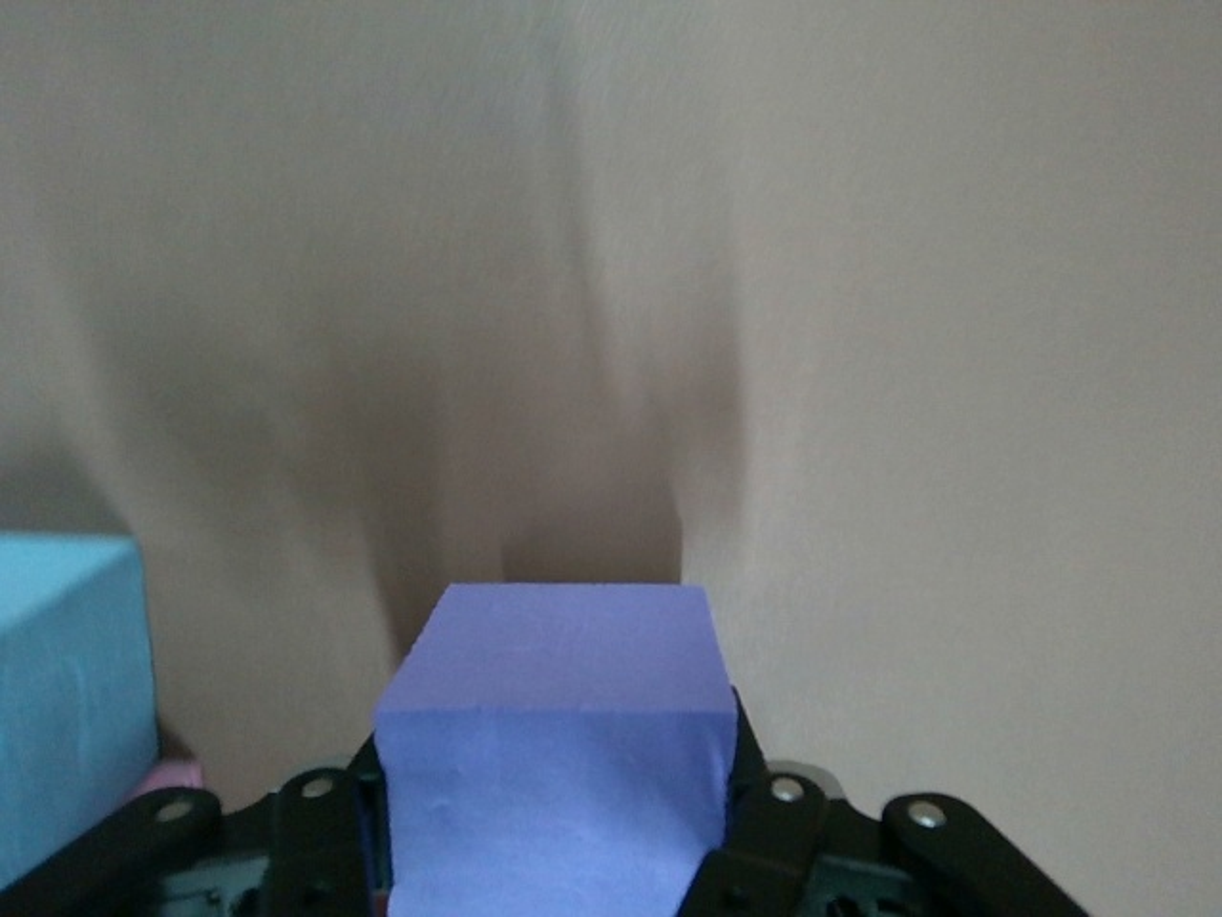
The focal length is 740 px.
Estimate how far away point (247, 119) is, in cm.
15.1
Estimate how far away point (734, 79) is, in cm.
15.7
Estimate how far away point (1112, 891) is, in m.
0.22
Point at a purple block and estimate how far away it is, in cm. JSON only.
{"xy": [554, 721], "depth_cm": 11.0}
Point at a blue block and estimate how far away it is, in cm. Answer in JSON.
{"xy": [79, 715], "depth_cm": 15.4}
